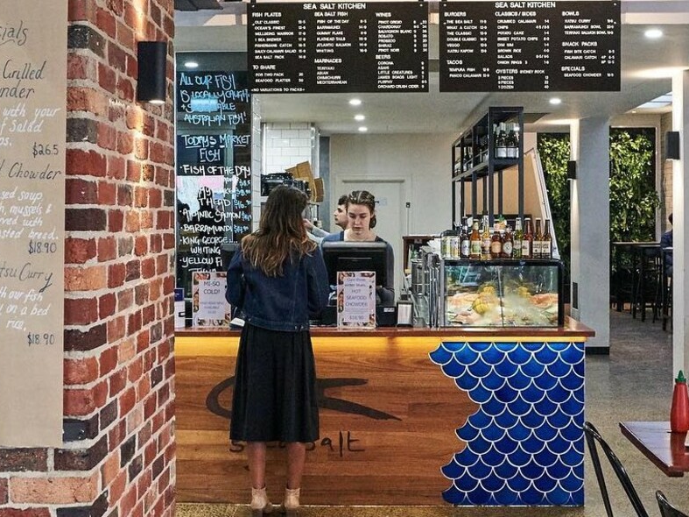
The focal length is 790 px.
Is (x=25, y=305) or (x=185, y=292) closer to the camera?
(x=25, y=305)

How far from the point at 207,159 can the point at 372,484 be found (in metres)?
2.70

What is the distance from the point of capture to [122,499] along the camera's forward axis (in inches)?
86.5

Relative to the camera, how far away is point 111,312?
211 centimetres

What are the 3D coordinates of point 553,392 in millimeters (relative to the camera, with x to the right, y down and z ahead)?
(1111, 709, 4213)

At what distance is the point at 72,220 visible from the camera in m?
1.96

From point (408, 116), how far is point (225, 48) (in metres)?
4.19

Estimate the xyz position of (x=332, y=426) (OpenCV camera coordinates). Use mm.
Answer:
(-66, 903, 4250)

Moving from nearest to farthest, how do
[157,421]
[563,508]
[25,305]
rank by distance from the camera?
1. [25,305]
2. [157,421]
3. [563,508]

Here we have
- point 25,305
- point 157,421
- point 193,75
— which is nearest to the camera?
point 25,305

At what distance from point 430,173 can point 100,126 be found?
10000 millimetres

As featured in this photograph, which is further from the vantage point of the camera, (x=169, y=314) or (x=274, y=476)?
(x=274, y=476)

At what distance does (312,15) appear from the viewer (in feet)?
14.9

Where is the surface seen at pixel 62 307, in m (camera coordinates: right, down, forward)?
(-0.70, 0.12, 1.93)

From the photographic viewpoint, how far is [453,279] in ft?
14.1

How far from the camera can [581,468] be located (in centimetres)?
423

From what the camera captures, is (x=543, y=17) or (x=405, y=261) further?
(x=405, y=261)

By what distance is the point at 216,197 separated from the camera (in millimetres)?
5742

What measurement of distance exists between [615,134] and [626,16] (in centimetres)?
837

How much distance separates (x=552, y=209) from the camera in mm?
12421

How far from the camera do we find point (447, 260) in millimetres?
4288

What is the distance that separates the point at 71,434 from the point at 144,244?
0.66 meters

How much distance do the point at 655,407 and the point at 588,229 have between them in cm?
285
